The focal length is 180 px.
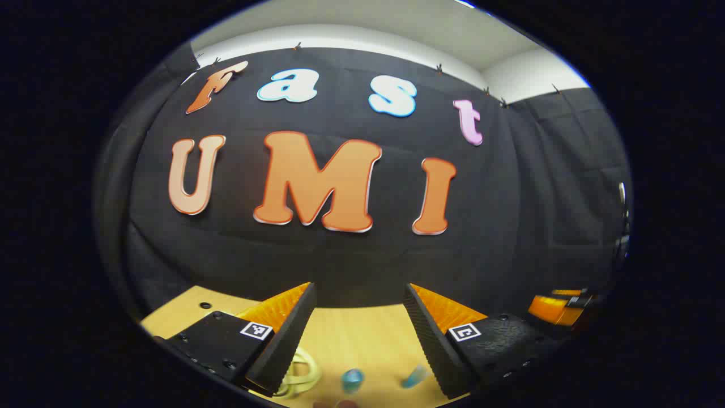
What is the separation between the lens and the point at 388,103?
1.804 feet

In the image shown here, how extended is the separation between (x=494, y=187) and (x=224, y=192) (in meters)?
0.962

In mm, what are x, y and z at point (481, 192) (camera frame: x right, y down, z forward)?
(460, -66, 587)

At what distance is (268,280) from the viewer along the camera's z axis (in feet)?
1.770

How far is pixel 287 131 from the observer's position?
502 mm

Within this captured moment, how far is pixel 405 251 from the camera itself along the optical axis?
1.974 feet

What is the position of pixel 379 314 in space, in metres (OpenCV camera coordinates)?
(0.081, 0.533, 0.668)

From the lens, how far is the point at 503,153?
0.512 m

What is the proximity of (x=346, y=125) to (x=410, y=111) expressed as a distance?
9.77 inches

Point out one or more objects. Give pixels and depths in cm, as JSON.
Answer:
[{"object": "wooden table", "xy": [351, 334], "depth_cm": 51.7}]

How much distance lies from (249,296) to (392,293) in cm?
57.0

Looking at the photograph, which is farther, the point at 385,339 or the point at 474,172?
the point at 474,172

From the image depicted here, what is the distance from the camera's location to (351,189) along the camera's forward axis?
1.847 feet

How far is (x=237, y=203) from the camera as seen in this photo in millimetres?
480

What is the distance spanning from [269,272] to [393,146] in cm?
65.8

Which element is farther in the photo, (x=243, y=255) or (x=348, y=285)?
(x=348, y=285)

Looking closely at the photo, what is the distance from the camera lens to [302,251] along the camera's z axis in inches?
21.95
